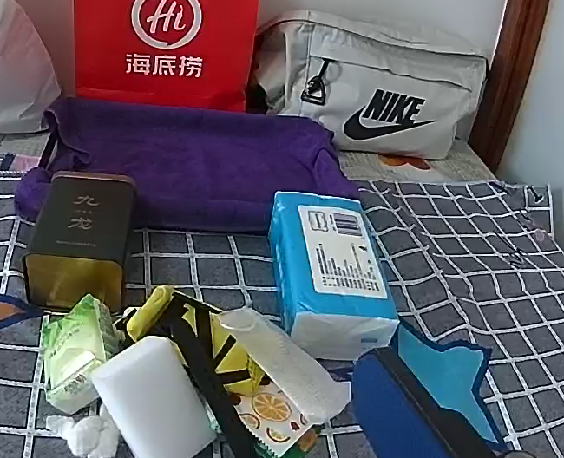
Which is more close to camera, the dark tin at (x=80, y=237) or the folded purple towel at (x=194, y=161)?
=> the dark tin
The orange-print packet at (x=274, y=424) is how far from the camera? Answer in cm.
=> 34.3 centimeters
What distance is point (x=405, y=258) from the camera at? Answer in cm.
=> 56.9 centimeters
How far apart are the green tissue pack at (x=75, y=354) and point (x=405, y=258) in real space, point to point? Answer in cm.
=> 36.3 centimeters
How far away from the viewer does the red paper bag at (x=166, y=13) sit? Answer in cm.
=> 59.6 centimeters
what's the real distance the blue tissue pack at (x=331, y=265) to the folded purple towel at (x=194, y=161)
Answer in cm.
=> 25.9 centimeters
